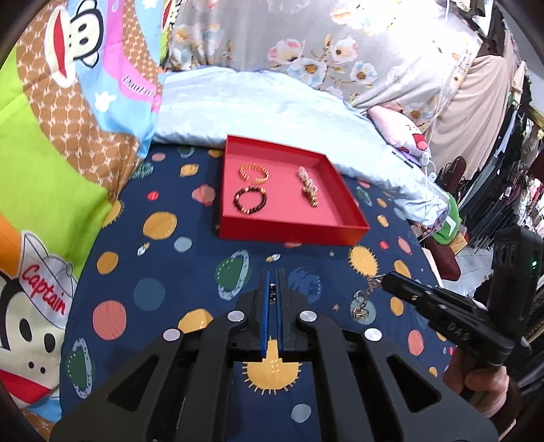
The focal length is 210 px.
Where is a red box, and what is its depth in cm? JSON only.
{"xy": [265, 226], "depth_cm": 28.2}
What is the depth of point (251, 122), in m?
0.52
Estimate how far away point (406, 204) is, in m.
0.63
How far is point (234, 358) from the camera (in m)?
0.06
